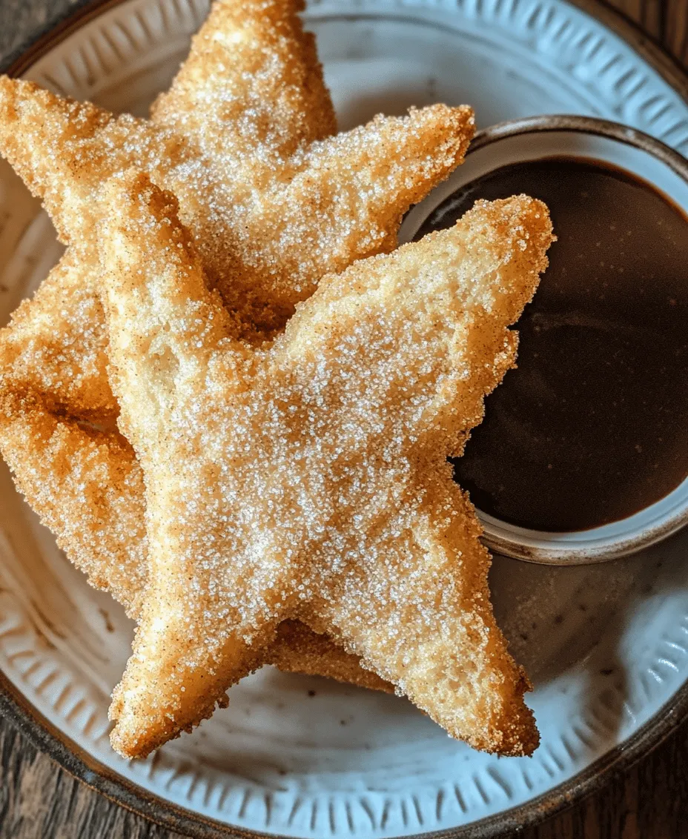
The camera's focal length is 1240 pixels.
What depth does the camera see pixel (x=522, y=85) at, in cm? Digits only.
26.0
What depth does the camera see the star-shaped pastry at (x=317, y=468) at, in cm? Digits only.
20.5
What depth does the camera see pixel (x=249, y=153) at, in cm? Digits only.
22.2
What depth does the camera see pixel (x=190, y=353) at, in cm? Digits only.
20.4
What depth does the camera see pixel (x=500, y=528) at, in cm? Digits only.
22.8
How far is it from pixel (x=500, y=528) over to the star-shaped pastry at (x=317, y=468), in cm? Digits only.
4.2
